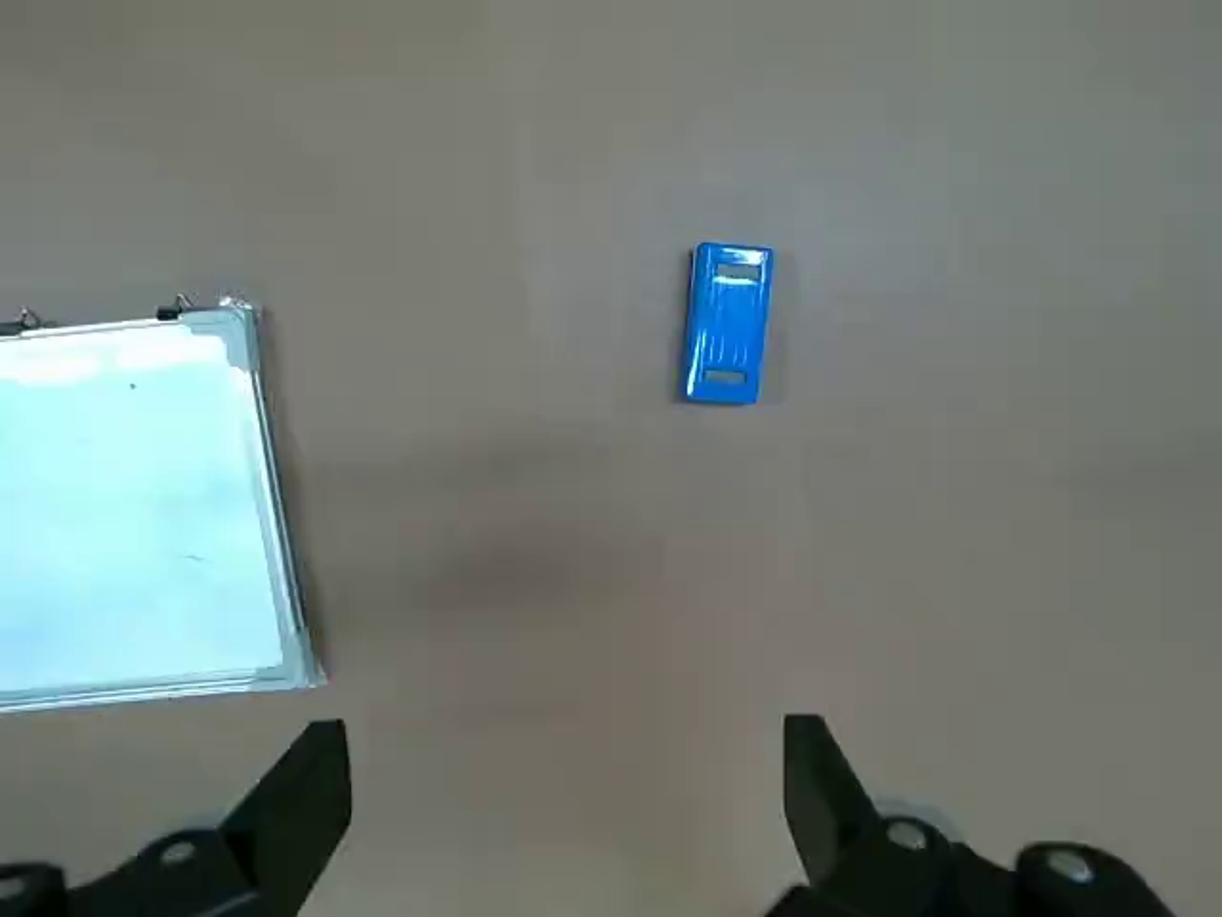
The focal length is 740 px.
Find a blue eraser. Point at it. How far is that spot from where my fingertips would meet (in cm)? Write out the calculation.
Where the fingertips would meet: at (573, 721), depth ≈ 15.6 cm
Blue eraser: at (732, 276), depth ≈ 50.8 cm
Ahead = object depth - fingertip depth = 50.8 - 15.6 = 35.2 cm
Right of the fingertips ≈ 9.0 cm
Down from the fingertips ≈ -18.2 cm
Distance = sqrt(ahead^2 + right^2 + down^2) = sqrt(35.2^2 + 9.0^2 + (-18.2)^2) = 40.6 cm
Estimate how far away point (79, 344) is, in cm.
53.6
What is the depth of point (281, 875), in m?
0.114
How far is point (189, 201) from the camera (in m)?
0.530
